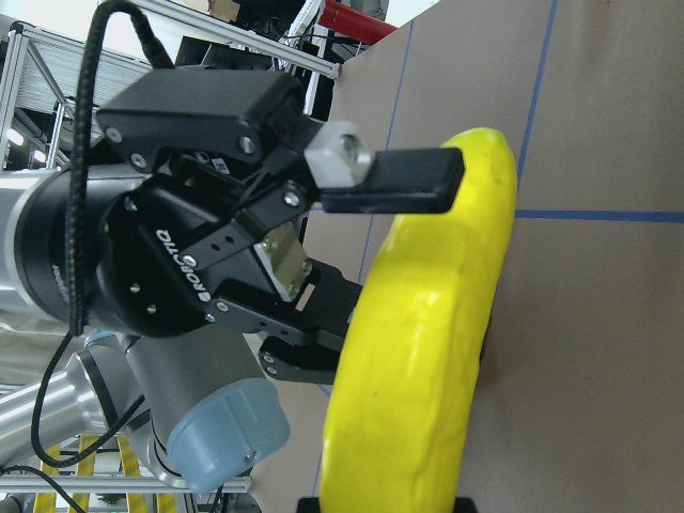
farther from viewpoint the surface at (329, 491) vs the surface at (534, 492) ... surface at (534, 492)
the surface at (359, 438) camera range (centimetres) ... 13.8
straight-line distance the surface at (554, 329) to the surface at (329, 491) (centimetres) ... 47.6
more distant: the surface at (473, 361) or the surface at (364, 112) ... surface at (364, 112)
